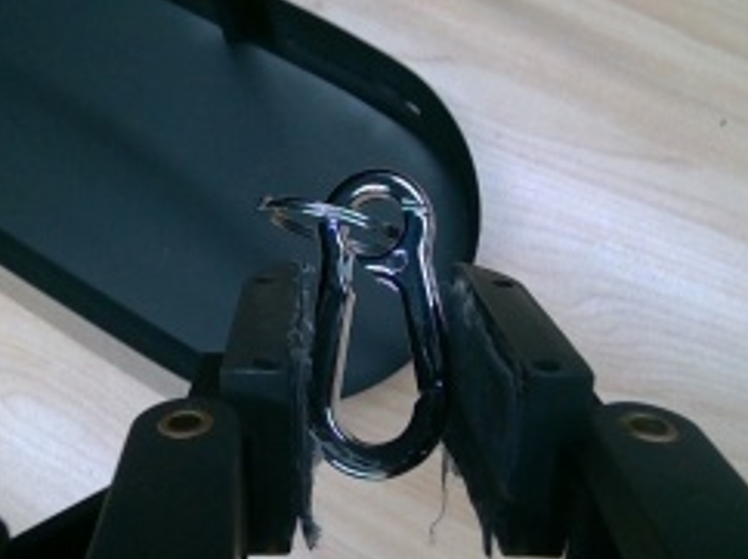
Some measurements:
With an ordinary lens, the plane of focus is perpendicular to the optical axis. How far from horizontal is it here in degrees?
Approx. 11°
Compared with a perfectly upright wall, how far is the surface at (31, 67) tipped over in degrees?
Approx. 89°
